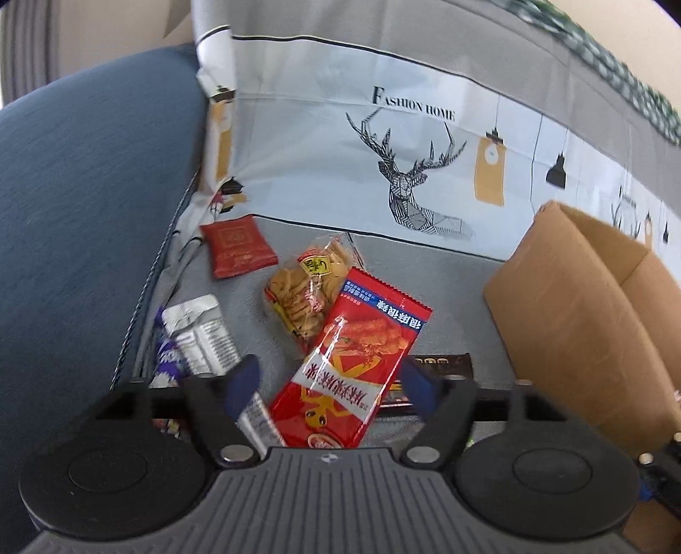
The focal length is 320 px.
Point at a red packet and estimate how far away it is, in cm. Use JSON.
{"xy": [327, 406], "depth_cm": 18.4}
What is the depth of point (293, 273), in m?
0.226
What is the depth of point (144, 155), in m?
0.180
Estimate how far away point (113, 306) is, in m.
0.148
